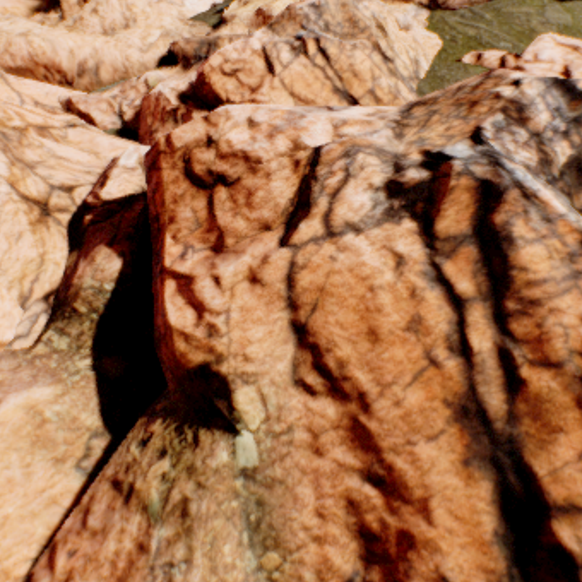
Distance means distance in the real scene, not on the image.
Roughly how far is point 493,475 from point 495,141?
4.35 meters

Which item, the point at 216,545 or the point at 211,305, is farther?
the point at 211,305

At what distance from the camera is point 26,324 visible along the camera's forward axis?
34.4 ft

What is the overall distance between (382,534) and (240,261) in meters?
3.98

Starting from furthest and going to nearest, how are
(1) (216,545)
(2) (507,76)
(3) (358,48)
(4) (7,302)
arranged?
(3) (358,48) > (4) (7,302) > (2) (507,76) > (1) (216,545)

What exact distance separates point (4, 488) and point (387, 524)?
546 cm

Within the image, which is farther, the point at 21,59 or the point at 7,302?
the point at 21,59

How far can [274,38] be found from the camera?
1384 centimetres

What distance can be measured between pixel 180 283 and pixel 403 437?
12.7 ft

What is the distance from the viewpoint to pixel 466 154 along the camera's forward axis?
754 cm

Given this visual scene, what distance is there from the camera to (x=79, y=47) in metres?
16.7

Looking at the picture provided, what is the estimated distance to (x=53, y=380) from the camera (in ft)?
31.5

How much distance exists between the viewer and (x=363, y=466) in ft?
25.0

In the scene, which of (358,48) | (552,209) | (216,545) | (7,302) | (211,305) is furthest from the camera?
(358,48)

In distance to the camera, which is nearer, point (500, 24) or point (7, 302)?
point (7, 302)

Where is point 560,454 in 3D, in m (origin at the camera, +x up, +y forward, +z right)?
(-1.78, 6.83, 3.07)

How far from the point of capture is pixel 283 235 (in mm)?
8113

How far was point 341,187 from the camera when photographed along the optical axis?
8111 millimetres

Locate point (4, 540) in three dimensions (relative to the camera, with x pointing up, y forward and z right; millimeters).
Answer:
(-3347, 8215, -3987)

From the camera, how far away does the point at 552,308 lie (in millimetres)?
6822

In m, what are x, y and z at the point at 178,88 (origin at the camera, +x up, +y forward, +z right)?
(5.85, 14.86, -3.23)

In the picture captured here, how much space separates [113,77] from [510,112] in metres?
13.9

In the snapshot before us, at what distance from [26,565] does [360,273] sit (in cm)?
606
